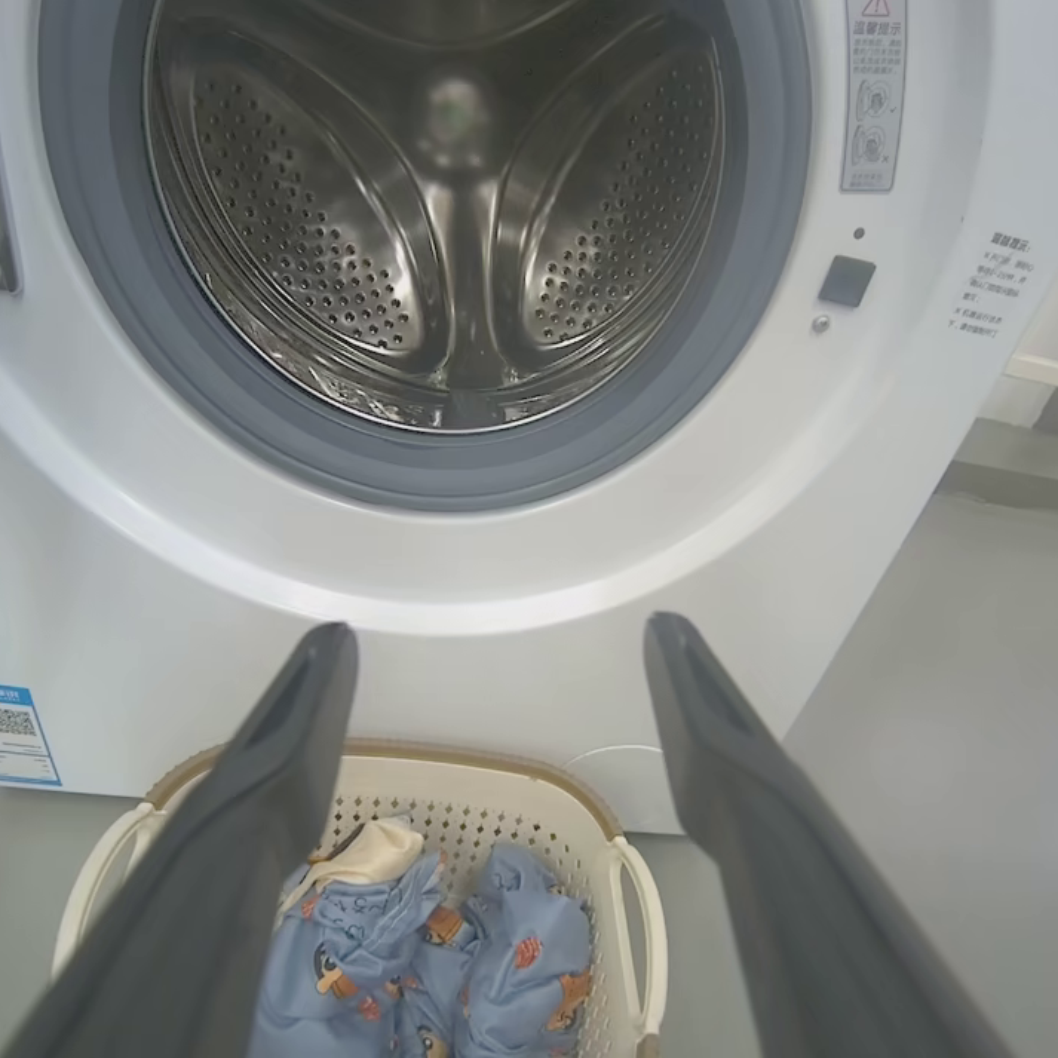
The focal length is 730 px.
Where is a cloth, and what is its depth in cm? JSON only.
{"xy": [530, 981], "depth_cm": 38.2}
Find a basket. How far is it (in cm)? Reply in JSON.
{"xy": [484, 800], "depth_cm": 47.0}
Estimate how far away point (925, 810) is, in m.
0.654
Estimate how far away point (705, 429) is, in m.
0.381
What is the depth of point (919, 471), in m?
0.385
